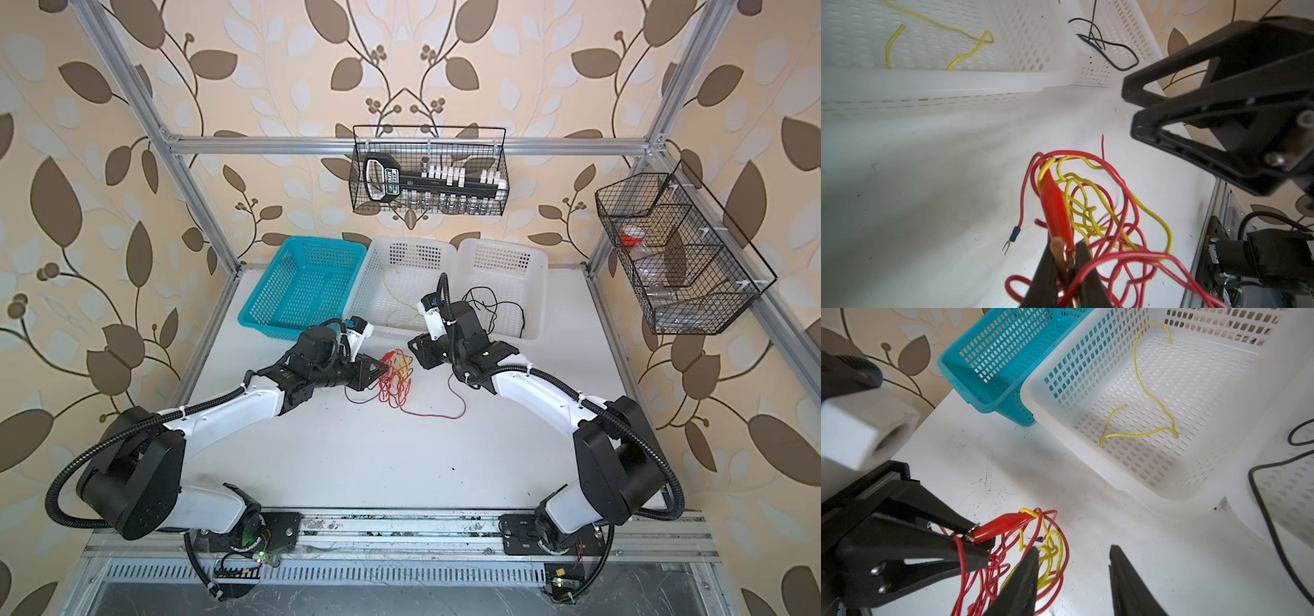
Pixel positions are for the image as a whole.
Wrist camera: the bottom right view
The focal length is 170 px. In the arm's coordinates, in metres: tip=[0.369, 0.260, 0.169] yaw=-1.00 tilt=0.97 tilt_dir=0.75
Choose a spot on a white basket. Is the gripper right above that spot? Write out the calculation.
White basket: at (1069, 374)
Where the gripper would land: (1102, 554)
Gap right in the picture ≈ -0.026 m
Gap up in the picture ≈ 0.247 m
Picture right, in the arm's axes = (cos(yaw), sin(yaw)) = (cos(-1.00), sin(-1.00)) = (0.540, -0.841)
Picture up, in the arm's axes = (-sin(yaw), cos(yaw)) = (0.841, 0.540)
Move = gap right · picture right + gap up · picture up = -0.026 · (0.540, -0.841) + 0.247 · (0.841, 0.540) = (0.194, 0.155) m
Target = tip + move = (0.369, 0.260) + (0.194, 0.155) = (0.563, 0.415) m
Length of the move = √(0.194² + 0.155²) = 0.248 m
Lined up (within 0.02 m)? 0.248 ≥ 0.02, so no
